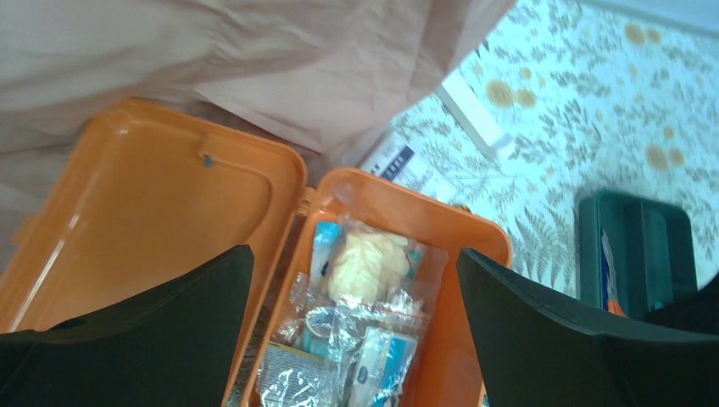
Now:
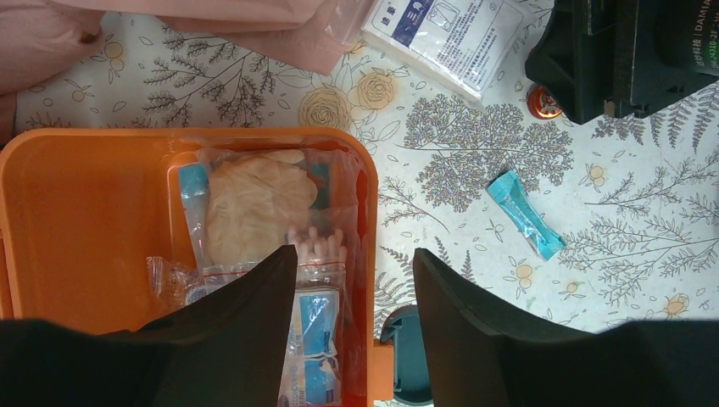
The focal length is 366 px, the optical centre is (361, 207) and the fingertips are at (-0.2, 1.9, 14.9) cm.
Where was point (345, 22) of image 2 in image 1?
[351, 162]
